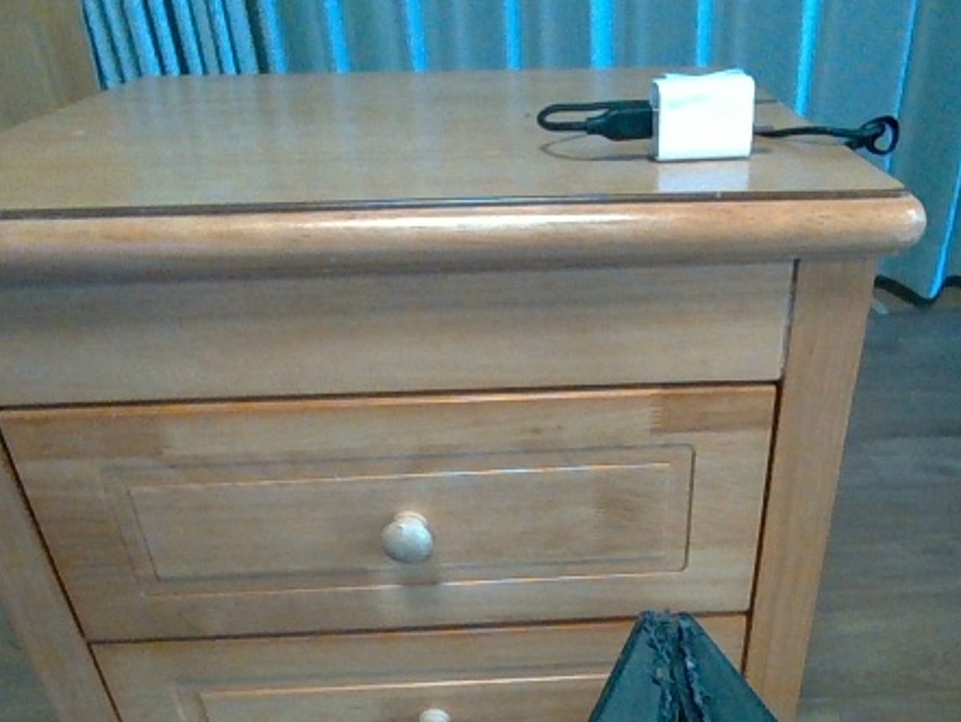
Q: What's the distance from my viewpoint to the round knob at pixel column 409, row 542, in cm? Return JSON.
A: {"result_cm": 43.3}
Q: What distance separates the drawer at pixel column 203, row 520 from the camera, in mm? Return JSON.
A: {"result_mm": 442}
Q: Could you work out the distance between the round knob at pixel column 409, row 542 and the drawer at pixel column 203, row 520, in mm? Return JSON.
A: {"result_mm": 109}
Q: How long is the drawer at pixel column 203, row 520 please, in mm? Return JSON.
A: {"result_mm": 372}
